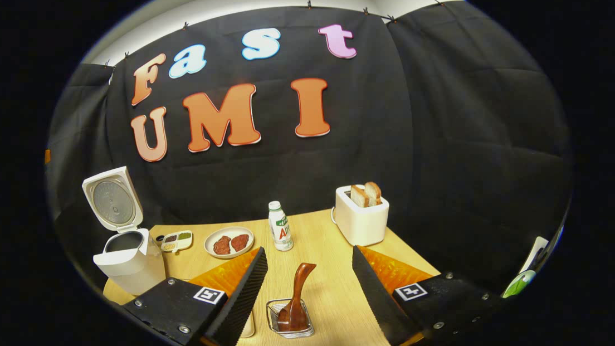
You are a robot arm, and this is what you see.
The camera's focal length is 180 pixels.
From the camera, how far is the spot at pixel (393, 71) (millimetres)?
732 millimetres.
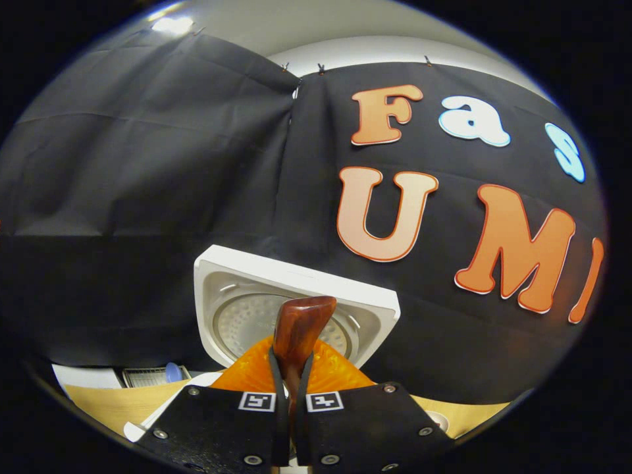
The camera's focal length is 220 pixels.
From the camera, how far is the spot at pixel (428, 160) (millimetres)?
517 millimetres.
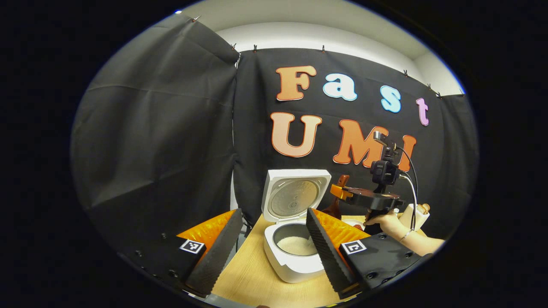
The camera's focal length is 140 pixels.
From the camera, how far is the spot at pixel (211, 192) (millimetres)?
755 millimetres.
